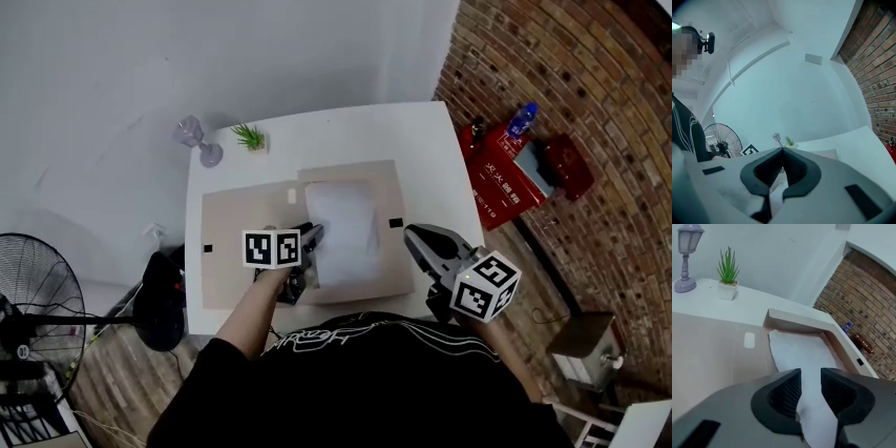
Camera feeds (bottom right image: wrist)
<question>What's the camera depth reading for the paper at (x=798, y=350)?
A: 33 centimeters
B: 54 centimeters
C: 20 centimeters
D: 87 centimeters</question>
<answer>C</answer>
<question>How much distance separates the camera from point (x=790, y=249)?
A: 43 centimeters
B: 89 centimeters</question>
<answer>A</answer>
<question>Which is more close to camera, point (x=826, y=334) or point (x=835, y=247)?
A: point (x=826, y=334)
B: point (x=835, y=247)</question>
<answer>A</answer>
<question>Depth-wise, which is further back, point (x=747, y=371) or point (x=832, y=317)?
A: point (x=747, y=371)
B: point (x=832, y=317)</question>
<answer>B</answer>
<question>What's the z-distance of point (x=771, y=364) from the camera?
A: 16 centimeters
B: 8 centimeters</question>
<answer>A</answer>
